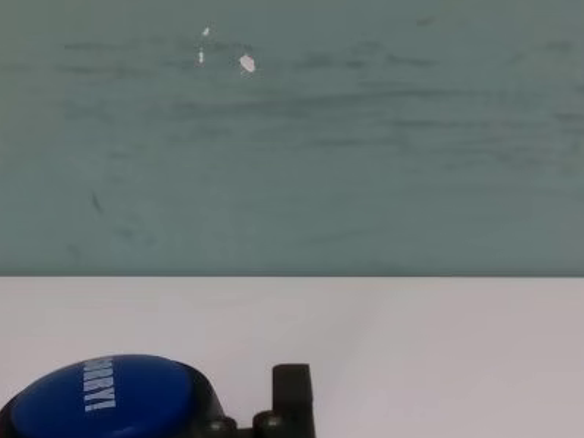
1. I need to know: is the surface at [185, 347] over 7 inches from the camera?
yes
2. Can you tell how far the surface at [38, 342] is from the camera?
17.9 inches
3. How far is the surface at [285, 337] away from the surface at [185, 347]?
1.9 inches
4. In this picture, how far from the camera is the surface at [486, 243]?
18.9 inches
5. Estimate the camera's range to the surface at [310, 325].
17.4 inches
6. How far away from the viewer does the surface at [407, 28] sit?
18.0 inches
